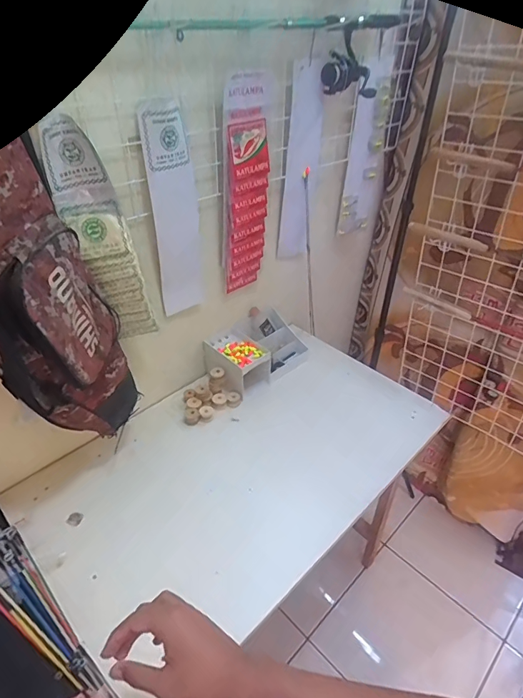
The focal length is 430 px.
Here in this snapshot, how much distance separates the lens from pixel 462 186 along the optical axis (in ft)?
3.283

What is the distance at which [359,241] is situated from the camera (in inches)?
49.08

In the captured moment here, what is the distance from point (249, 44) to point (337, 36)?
0.224 m

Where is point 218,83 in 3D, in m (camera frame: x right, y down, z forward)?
(-0.075, -0.458, 0.744)

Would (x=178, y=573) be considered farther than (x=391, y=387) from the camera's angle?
No

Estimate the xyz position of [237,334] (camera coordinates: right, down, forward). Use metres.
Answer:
(-0.059, -0.036, 1.061)

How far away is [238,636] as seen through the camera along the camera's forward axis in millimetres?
669

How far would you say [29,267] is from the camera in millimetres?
530

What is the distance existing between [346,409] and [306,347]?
0.201 meters

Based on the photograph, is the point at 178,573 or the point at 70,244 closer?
the point at 70,244

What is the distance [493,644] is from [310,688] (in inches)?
48.47

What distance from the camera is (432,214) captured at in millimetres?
1056

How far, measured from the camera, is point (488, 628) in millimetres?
1271

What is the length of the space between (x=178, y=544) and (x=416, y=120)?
1087 mm

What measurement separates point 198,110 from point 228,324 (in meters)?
0.459

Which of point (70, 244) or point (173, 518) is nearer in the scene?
point (70, 244)

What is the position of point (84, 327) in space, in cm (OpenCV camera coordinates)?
(-25.8, -3.2, 62.9)

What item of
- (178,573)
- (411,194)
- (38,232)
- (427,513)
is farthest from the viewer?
(427,513)

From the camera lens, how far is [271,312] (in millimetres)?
1103

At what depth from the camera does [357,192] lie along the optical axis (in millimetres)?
1114

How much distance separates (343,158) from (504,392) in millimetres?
742

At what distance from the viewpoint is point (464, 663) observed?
1277 mm

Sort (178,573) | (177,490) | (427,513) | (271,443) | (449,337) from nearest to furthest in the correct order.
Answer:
(178,573) < (177,490) < (271,443) < (449,337) < (427,513)
